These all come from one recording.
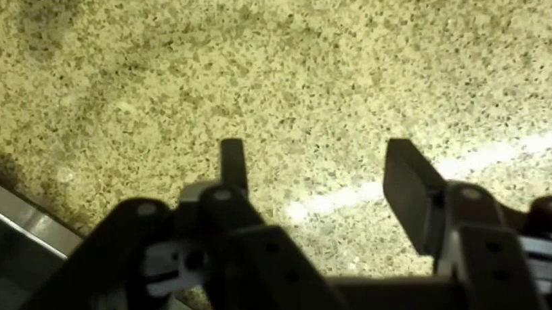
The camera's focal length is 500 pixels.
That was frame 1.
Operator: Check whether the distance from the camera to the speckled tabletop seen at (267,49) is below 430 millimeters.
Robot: yep
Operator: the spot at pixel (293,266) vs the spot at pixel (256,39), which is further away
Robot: The spot at pixel (256,39), I'd say.
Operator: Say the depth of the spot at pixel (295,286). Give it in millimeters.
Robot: Around 89 millimeters.
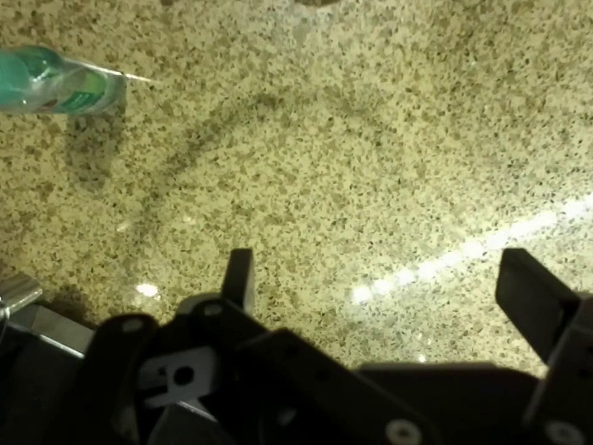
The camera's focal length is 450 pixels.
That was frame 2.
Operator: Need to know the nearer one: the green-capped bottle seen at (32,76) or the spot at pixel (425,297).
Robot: The green-capped bottle seen at (32,76), it seems.
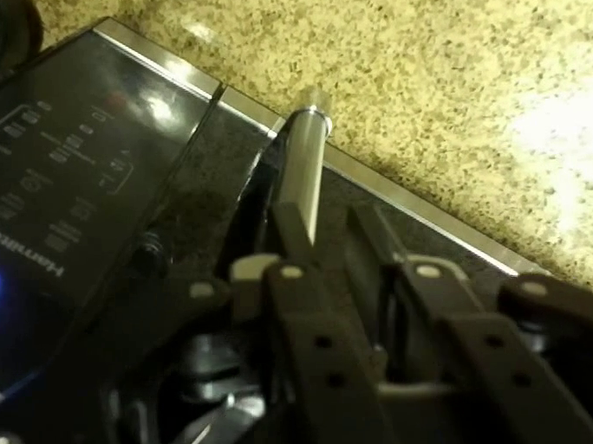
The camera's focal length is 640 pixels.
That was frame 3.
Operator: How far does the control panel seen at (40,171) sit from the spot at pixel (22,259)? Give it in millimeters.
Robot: I'd say 43 millimeters.
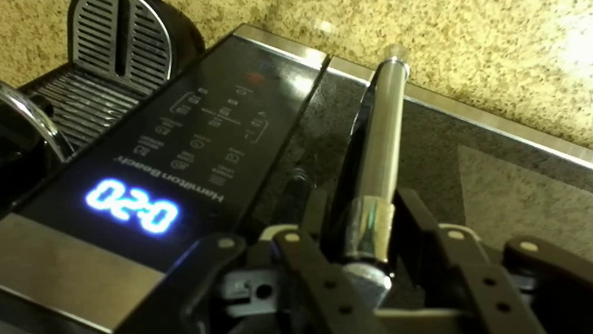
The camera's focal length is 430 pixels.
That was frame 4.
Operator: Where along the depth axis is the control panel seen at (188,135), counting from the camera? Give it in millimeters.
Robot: About 212 millimeters from the camera.
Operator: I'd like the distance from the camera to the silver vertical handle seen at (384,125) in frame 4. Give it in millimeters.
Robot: About 206 millimeters.
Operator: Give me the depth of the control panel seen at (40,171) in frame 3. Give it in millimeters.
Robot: Roughly 207 millimeters.
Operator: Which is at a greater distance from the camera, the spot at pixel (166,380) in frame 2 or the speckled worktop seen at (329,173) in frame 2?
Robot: Farther: the speckled worktop seen at (329,173) in frame 2
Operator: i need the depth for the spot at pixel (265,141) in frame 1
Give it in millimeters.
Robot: Estimated at 319 millimeters.
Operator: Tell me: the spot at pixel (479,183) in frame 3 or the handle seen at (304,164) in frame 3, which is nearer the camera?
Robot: the handle seen at (304,164) in frame 3
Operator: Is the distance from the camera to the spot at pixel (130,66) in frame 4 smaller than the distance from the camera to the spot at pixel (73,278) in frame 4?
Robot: nope
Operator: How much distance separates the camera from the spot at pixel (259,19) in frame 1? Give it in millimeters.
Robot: The depth is 300 millimeters.
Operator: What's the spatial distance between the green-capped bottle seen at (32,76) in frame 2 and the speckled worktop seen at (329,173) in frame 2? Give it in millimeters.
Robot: Roughly 166 millimeters.
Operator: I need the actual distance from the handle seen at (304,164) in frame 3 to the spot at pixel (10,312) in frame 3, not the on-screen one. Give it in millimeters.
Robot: About 127 millimeters.
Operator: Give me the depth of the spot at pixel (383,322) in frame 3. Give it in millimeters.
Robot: It's 153 millimeters away.
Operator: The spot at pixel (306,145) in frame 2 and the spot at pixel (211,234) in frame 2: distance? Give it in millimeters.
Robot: Roughly 85 millimeters.
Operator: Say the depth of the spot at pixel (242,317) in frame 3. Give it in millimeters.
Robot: It's roughly 123 millimeters from the lens.
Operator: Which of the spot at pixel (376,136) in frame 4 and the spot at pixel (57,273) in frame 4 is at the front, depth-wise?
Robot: the spot at pixel (57,273) in frame 4
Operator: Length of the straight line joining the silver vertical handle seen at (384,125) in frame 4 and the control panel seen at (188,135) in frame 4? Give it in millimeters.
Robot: Somewhere around 95 millimeters.
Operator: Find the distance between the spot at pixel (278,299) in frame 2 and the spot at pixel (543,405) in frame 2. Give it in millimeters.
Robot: My estimate is 237 millimeters.
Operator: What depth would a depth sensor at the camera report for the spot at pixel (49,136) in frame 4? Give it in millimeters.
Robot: Estimated at 230 millimeters.
